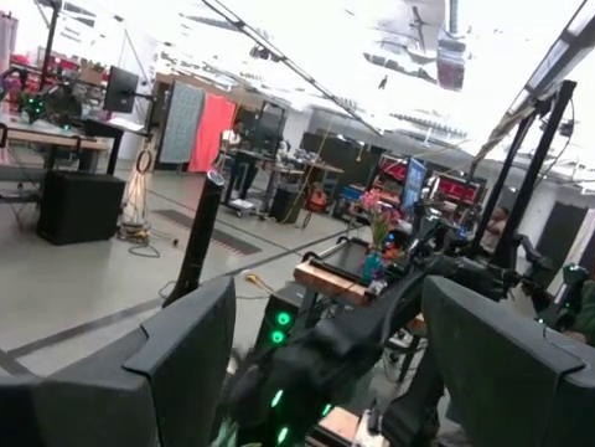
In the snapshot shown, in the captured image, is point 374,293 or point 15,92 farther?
point 15,92

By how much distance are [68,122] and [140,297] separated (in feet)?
6.314

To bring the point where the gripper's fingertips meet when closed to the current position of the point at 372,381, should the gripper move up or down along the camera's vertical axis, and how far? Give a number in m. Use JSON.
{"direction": "down", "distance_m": 0.979}

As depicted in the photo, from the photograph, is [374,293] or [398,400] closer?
[398,400]

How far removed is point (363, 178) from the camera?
5.814 meters

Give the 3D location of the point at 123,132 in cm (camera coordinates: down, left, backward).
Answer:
(-91.7, 175.4, -403.4)

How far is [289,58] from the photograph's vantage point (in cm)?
546.7

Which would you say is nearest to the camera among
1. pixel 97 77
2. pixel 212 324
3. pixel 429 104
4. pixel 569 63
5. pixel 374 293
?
pixel 212 324

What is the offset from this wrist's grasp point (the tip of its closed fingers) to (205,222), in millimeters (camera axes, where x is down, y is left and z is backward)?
(-24, 632, -2599)

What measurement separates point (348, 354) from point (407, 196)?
2.694 meters

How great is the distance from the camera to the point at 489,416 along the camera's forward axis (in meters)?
0.076

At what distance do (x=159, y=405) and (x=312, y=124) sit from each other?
19.299 feet

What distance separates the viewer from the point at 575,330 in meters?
1.715

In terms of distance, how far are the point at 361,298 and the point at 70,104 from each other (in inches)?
132.87

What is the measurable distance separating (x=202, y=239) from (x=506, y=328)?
9.025ft

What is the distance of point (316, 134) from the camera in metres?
5.789

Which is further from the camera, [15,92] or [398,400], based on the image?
[15,92]

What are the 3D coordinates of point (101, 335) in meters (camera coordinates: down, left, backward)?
(0.651, 1.139, -2.309)

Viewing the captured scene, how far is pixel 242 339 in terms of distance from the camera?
107.93 inches

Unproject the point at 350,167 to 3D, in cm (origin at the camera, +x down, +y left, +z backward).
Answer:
(-81.4, -76.1, -581.6)

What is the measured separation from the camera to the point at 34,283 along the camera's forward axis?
103.13 inches

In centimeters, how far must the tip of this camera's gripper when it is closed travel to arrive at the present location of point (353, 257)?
217.3

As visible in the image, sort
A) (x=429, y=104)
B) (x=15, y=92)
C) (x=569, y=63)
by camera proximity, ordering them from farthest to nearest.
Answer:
(x=429, y=104), (x=15, y=92), (x=569, y=63)

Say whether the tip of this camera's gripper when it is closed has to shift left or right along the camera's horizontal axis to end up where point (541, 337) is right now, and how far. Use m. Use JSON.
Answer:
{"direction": "right", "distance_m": 0.033}

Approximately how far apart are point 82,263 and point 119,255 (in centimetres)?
38.5

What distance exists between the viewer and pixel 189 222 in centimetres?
490.3

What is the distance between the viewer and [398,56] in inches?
204.95
